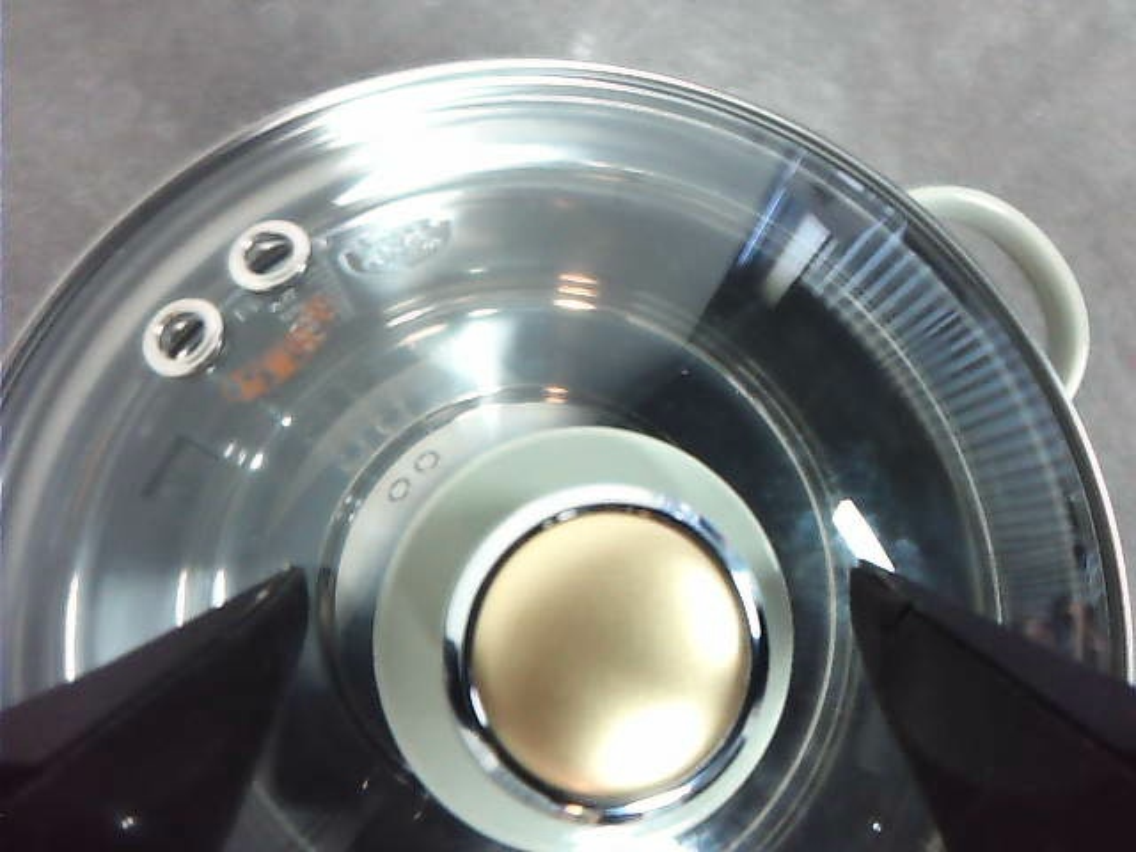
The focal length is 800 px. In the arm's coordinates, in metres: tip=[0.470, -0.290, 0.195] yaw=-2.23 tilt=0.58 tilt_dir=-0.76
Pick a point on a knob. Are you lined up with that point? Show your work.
Knob: pixel (604, 646)
Spot straight below the gripper: (580, 589)
Error right in the image ≈ 0.003 m
Error up in the image ≈ -0.008 m
Image right, in the arm's axes = (cos(yaw), sin(yaw)) = (cos(-2.23), sin(-2.23)) = (-0.612, -0.790)
Image up, in the arm's axes = (-sin(yaw), cos(yaw)) = (0.790, -0.612)
Move = error right × image right + error up × image up = 0.003 × (-0.612, -0.790) + (-0.008) × (0.790, -0.612) = (-0.008, 0.003) m
Goal = tip + move = (0.470, -0.290) + (-0.008, 0.003) = (0.462, -0.287) m
Distance to move = √((-0.008)² + 0.003²) = 0.009 m
Lined up (within 0.02 m)? 0.009 < 0.02, so yes
